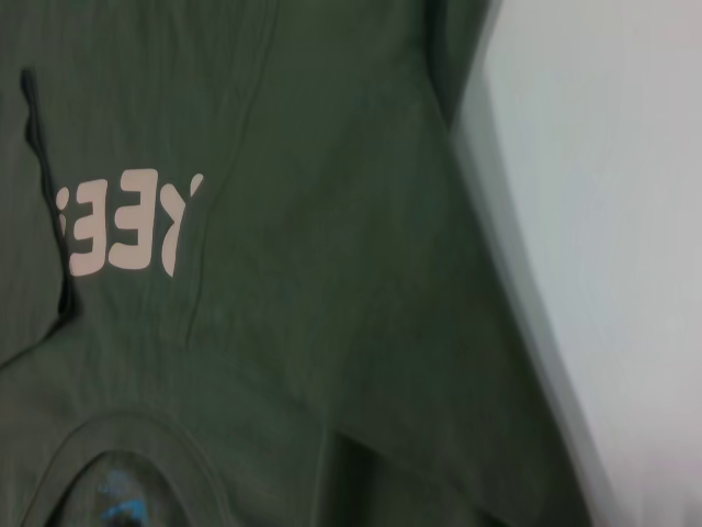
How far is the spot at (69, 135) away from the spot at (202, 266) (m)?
0.15 metres
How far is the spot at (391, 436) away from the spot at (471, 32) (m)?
0.15 metres
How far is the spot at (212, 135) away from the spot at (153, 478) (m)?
0.17 metres
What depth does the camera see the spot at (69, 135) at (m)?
0.40 metres
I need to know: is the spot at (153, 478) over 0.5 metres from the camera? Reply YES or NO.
NO
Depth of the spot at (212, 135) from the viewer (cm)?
32 centimetres
